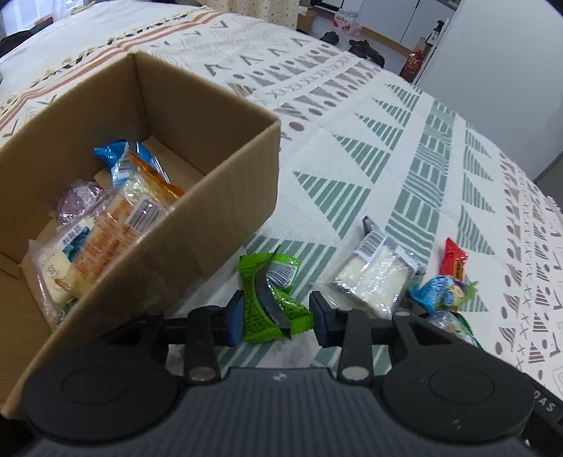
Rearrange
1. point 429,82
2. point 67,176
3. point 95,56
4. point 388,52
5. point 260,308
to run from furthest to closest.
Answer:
point 388,52
point 429,82
point 95,56
point 67,176
point 260,308

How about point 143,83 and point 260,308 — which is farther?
point 143,83

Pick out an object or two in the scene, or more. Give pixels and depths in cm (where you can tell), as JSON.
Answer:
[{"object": "open cardboard box", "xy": [225, 197], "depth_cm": 11.1}, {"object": "bright green snack packet", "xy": [273, 299], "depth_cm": 13.6}, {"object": "blue-green candy", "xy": [442, 294], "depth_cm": 16.5}, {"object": "clear white cracker pack", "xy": [375, 276]}, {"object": "white cabinet", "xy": [493, 70]}, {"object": "red packet", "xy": [455, 260], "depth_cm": 19.8}]

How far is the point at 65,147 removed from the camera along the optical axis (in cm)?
13.9

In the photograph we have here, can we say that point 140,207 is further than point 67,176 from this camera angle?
No

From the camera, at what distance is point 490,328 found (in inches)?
7.43

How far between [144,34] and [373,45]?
2.09m

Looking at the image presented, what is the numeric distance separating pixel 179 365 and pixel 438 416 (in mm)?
145

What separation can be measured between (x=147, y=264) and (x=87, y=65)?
0.49m

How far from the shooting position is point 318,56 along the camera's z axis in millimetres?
408

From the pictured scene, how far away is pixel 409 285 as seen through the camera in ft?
0.58

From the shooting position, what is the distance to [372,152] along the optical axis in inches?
10.81

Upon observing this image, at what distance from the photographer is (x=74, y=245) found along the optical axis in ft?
0.43

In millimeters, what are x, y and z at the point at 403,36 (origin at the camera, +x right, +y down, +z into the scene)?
(1124, -1782, 1651)

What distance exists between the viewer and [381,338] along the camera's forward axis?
9.0 centimetres

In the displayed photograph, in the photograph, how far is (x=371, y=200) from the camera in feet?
0.77

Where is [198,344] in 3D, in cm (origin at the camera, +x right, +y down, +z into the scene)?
(-2.4, 3.3, 7.2)

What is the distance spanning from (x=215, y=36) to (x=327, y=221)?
1.472 ft
